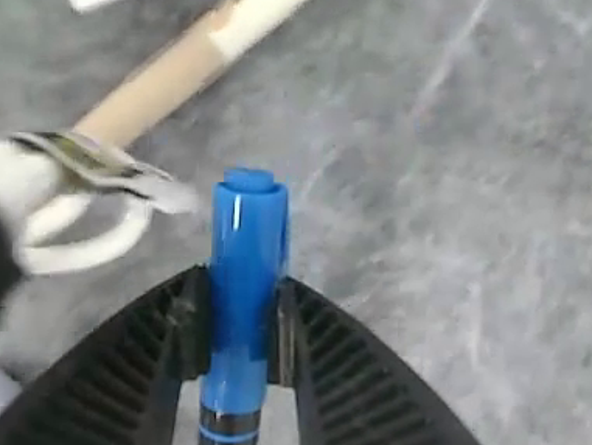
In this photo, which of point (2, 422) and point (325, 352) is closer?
point (2, 422)

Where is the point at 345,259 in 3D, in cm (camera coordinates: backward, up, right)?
(-17.3, -0.9, 1.2)

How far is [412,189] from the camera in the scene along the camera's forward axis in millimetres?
166

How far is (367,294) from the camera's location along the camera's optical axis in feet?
0.580

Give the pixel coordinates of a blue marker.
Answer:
[243,260]

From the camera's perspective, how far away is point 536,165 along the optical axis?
0.164m

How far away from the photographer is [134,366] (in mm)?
108

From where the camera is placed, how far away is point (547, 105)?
6.23 inches

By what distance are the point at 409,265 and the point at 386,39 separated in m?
0.055

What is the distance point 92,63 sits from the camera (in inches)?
6.12

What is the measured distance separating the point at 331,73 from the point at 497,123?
4.0 cm

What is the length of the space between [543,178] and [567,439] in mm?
75

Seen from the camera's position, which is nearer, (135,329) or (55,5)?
(135,329)

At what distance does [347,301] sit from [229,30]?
0.242 feet

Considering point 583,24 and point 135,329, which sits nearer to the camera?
point 135,329

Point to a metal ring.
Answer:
(80,206)

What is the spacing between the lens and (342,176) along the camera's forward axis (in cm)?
16.5

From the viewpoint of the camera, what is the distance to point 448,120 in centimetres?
16.0

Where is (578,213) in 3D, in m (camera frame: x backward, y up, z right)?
(-0.168, 0.002, 0.067)
